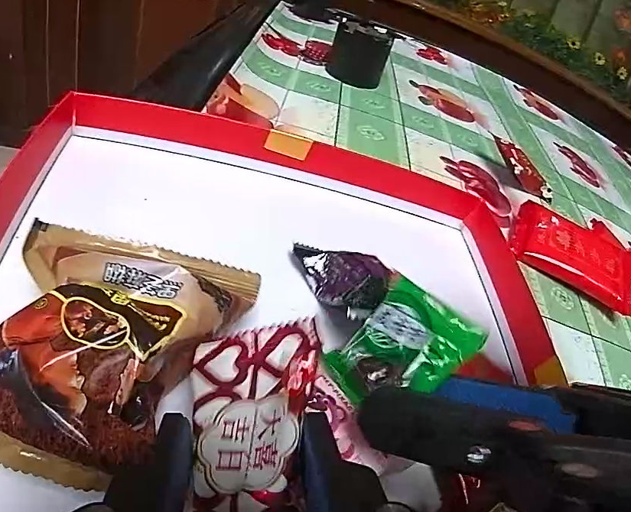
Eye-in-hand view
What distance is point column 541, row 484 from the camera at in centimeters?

Somewhere near 8.0 cm.

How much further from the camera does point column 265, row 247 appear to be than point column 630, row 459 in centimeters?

I'd say 14.5 cm.

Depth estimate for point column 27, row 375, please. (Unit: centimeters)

About 9.9 cm from the camera.

